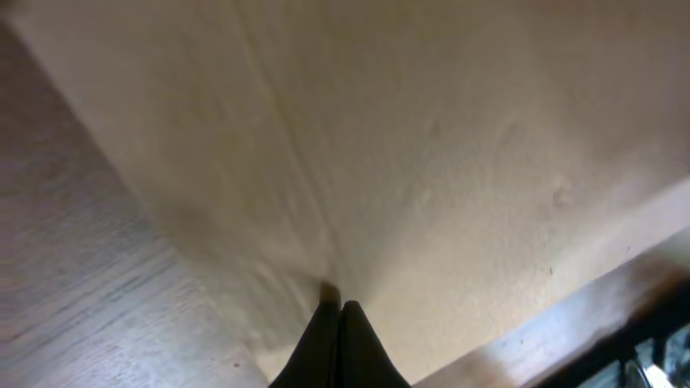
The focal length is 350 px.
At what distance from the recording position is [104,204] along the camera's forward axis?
161 mm

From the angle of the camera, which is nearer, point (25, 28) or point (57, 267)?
point (25, 28)

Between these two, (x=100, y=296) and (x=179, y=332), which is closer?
(x=100, y=296)

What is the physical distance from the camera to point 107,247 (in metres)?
0.169

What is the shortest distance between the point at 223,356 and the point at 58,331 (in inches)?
3.40

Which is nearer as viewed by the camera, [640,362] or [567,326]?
[567,326]

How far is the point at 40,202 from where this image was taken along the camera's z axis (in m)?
0.153

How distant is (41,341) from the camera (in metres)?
0.176

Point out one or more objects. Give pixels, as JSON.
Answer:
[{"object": "tan cardboard", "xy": [464, 151]}]

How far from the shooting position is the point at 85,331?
0.181 metres

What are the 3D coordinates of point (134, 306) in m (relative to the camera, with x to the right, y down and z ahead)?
(-0.113, 0.059, 0.185)

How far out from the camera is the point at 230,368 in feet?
0.725

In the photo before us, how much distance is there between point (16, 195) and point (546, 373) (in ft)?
1.459

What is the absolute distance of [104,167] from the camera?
156mm

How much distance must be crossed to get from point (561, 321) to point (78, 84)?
0.400 meters

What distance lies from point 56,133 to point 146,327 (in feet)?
0.360

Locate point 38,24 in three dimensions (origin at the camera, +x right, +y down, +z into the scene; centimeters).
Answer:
(-11.3, -6.3, 12.8)

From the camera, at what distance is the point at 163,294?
0.188 meters
